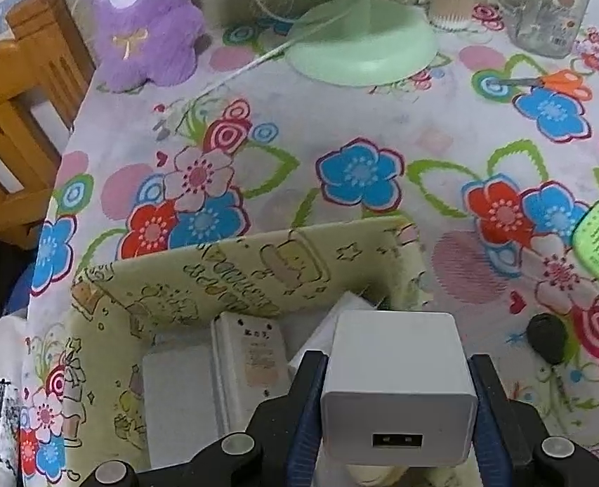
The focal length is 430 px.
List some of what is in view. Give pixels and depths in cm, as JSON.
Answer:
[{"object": "white USB charger block", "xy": [397, 386], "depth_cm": 9.8}, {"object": "black key", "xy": [545, 336], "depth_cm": 26.3}, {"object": "open yellow patterned box", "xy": [247, 268], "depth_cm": 24.0}]

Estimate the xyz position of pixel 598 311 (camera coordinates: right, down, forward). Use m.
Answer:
(0.224, 0.053, 0.267)

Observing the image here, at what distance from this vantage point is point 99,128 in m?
0.45

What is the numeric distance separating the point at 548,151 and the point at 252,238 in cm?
29.7

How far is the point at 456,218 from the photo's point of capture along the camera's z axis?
0.33m

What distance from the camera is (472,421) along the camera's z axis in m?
0.10

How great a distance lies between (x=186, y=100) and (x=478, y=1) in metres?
0.41

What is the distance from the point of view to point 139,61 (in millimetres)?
435

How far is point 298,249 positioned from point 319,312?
0.227ft

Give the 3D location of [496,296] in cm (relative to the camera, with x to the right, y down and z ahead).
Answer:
(14.2, 3.9, 28.9)

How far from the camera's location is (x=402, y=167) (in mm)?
361

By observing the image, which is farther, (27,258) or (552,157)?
(27,258)

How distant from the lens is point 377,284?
0.26 metres

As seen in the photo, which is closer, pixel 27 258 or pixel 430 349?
pixel 430 349

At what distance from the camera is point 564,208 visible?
318 millimetres

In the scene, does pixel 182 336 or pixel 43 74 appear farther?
pixel 43 74

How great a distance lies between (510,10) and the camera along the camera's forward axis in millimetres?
422

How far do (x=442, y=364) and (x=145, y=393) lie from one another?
0.21 metres
